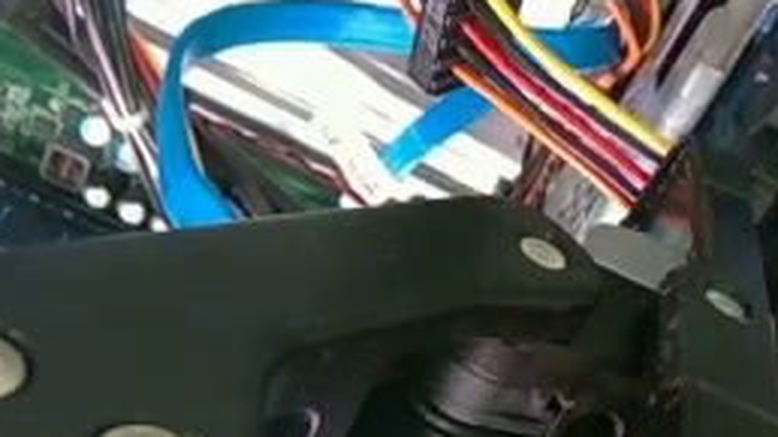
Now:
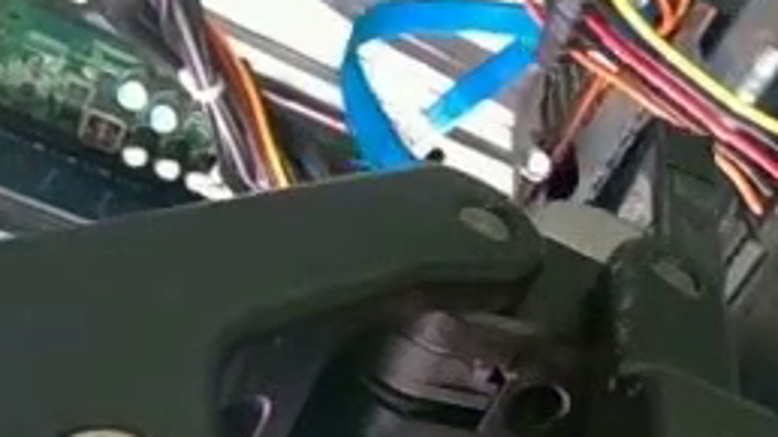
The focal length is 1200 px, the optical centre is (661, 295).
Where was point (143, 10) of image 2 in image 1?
[50, 20]
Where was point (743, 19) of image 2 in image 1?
[694, 40]
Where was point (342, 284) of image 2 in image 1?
on the gripper
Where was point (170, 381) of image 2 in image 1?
on the gripper
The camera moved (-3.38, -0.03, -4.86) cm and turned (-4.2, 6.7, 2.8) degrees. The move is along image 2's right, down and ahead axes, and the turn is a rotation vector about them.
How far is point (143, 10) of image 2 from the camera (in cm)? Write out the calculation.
Match in image 1: (50, 20)
Lens distortion: too large to triangulate
Depth by eye ≈ 26.0 cm
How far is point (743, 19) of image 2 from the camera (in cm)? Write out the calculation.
Match in image 1: (694, 40)
Lens distortion: small
With the camera's turn undone = (694, 40) rotated by (4.2, -6.7, -2.8) degrees = (538, -53)
Shift in x = 538 - 743 = -205 px
Pixels from centre = 538 - 661 = -123 px
Depth = (focal length × move right - pixels from centre × move ahead) / shift = (1200 × (-3.38) - (-123) × (-4.86)) / (-205) = (-4056 - 597.78) / (-205) = -4653.78 / (-205) = 22.7 cm
